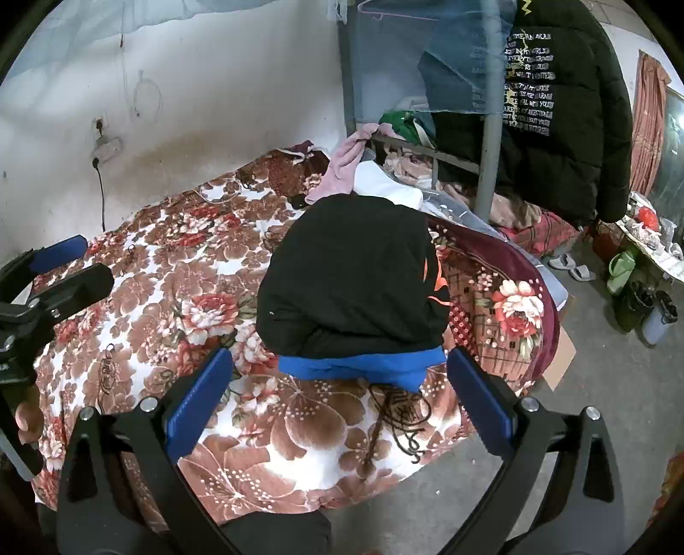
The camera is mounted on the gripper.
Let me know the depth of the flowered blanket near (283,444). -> It's roughly 32.9 cm from the lens.
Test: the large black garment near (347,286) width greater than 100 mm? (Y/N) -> Y
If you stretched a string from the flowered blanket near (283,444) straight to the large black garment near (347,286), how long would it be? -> Estimated: 25.5 cm.
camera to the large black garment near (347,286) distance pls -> I'd say 31.5 cm.
